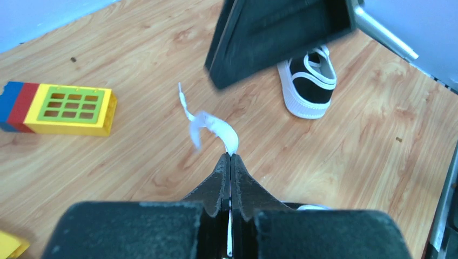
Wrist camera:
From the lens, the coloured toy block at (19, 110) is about 30.6 cm away.
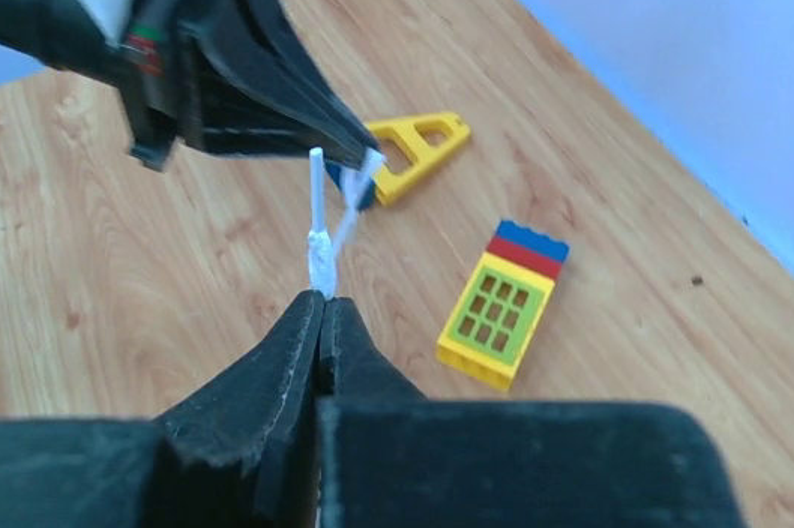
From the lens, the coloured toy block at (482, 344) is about 50.6 cm away.
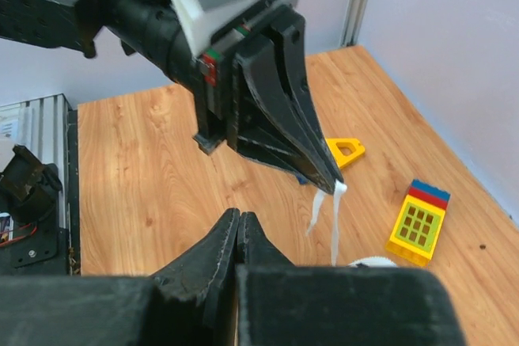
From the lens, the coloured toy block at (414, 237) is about 52.1 cm away.
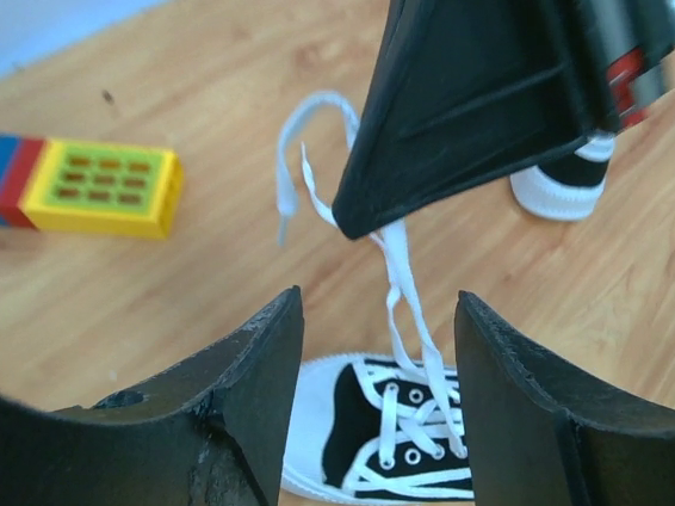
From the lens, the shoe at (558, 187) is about 42.6 cm away.
